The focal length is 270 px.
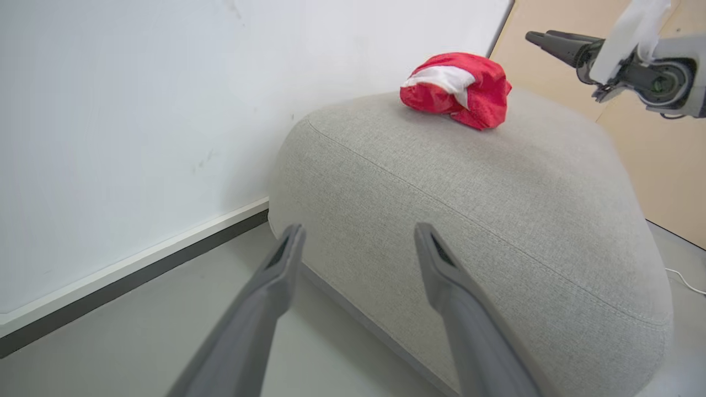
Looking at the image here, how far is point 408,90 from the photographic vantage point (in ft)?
1.311

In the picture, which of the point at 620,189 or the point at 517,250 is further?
the point at 620,189

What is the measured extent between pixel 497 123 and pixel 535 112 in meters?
0.271

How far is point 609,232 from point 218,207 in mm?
614

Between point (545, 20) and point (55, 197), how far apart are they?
162.5cm

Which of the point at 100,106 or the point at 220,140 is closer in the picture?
the point at 100,106

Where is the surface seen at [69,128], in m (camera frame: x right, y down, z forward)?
(-0.327, -0.093, 0.293)

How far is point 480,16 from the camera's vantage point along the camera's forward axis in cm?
105.3

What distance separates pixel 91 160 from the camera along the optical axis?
1.074 ft

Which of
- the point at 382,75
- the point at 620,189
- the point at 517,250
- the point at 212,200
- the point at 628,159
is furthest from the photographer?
the point at 628,159

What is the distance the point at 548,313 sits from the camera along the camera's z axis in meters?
0.266

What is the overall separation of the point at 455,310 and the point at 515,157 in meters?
0.374

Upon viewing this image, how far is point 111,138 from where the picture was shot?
0.332m

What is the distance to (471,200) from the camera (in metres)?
0.310

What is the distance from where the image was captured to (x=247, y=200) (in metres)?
0.592

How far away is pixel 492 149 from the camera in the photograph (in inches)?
14.87

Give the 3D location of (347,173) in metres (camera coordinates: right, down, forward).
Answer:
(-0.008, -0.049, 0.357)
